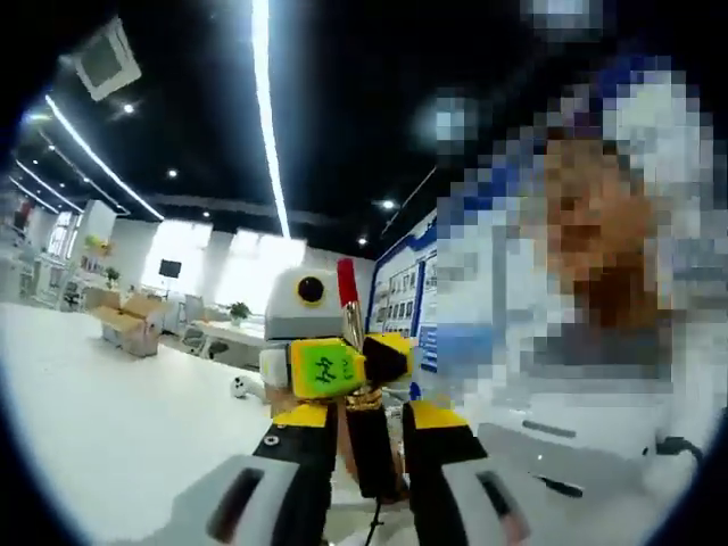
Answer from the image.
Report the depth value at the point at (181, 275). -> ~436 centimeters
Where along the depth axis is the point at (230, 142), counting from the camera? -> ~244 centimeters
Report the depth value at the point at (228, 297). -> ~463 centimeters
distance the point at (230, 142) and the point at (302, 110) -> ~125 centimeters
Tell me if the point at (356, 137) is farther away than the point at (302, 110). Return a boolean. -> true
